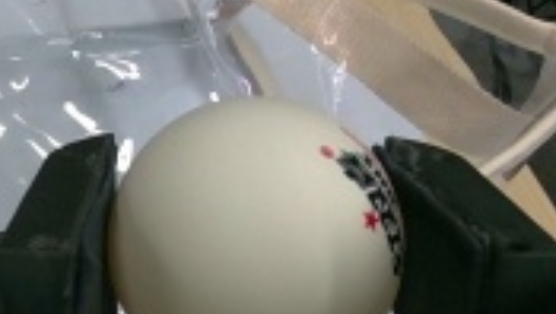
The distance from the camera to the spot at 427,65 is 10 inches.
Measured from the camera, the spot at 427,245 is 3 inches away.
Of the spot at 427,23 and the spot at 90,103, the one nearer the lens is the spot at 90,103.
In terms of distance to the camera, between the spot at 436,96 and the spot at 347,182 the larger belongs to the spot at 436,96.
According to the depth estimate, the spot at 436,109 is 10 inches from the camera.
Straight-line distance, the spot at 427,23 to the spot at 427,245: 18 inches.
